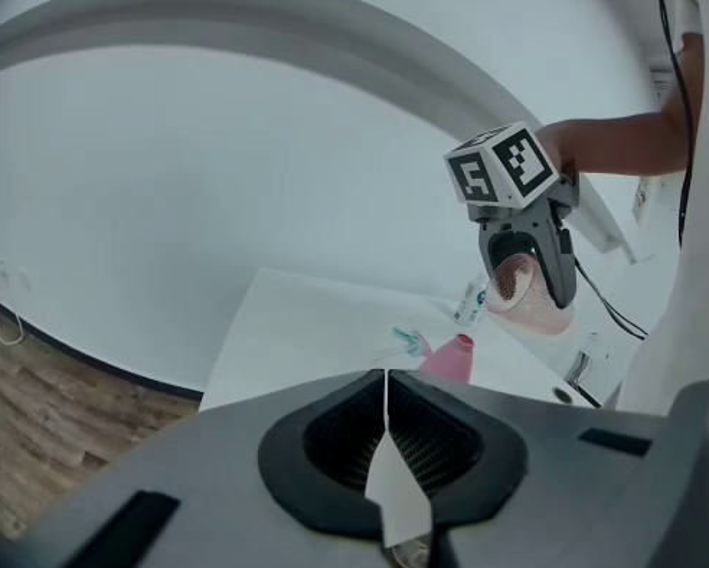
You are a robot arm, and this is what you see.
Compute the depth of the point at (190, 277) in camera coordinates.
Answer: 62.6 centimetres
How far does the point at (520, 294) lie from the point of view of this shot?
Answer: 19.9 centimetres
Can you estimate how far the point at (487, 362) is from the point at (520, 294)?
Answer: 34.5 centimetres
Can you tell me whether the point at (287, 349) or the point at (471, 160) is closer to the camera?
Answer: the point at (471, 160)
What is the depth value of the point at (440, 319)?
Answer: 61.4 centimetres
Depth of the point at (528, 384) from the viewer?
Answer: 40.0 centimetres
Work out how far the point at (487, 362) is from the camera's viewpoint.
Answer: 45.7 centimetres
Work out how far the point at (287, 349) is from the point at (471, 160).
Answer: 36.8 centimetres
